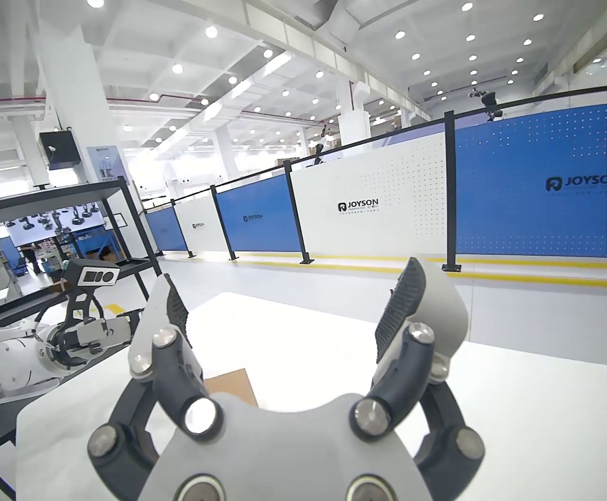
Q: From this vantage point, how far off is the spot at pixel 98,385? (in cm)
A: Depth: 48.3 centimeters.
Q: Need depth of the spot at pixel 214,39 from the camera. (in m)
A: 3.751 meters.
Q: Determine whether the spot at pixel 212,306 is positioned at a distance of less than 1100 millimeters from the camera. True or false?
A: true
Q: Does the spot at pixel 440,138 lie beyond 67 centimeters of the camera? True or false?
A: true
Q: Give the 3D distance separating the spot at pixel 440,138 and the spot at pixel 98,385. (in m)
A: It comes to 2.165 meters.
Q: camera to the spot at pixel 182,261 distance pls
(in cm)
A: It's 386.3 centimeters away.
